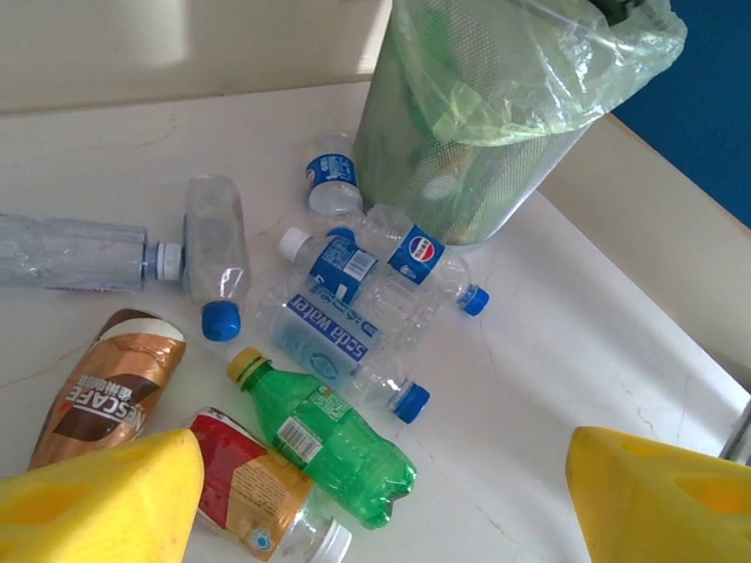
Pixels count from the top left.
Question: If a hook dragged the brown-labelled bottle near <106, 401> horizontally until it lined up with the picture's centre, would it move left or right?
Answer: Right.

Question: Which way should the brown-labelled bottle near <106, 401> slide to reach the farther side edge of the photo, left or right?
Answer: Right.

